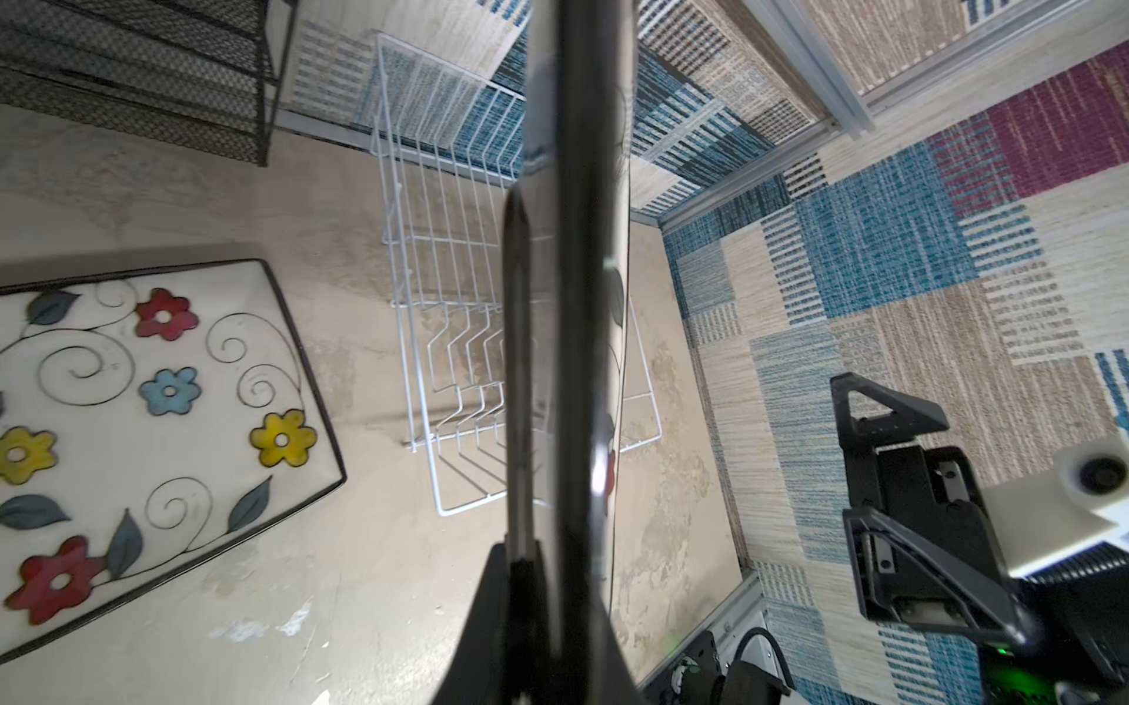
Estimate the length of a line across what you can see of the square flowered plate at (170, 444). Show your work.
True size: about 21.4 cm
Edge pixels: (135, 271), (173, 574)
Size in pixels = sqrt((173 - 135)^2 + (574 - 271)^2) = 305 px
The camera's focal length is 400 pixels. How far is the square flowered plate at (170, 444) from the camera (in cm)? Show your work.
Depth = focal length * true size / size in pixels = 400 * 21.4 / 305 = 28.1 cm
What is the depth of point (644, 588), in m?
0.609
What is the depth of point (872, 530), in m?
0.224
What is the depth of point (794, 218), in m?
0.749
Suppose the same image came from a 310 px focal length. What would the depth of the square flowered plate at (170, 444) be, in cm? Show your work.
Depth = focal length * true size / size in pixels = 310 * 21.4 / 305 = 21.8 cm
